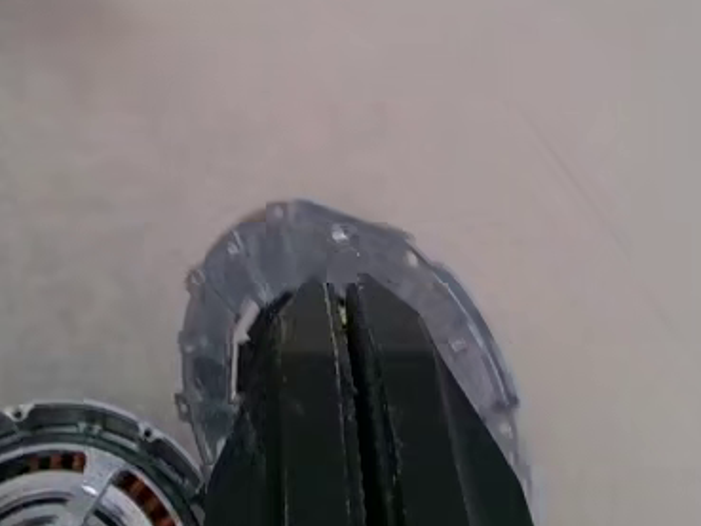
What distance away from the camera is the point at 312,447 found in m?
0.07

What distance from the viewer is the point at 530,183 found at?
0.981 feet

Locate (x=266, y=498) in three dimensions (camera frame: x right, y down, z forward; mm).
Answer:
(-7, 20, 66)

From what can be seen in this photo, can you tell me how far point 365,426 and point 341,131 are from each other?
215mm

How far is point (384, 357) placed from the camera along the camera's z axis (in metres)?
0.08

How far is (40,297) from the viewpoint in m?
0.22

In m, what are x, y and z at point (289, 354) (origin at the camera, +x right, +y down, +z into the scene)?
(-0.006, 0.009, 0.079)

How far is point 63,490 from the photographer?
155 millimetres

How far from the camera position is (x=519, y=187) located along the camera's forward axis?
11.67 inches

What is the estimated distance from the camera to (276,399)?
0.241 ft

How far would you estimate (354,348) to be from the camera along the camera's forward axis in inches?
3.34

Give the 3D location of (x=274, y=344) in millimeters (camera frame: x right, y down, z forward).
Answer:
(-8, 9, 81)

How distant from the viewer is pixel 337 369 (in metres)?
0.08
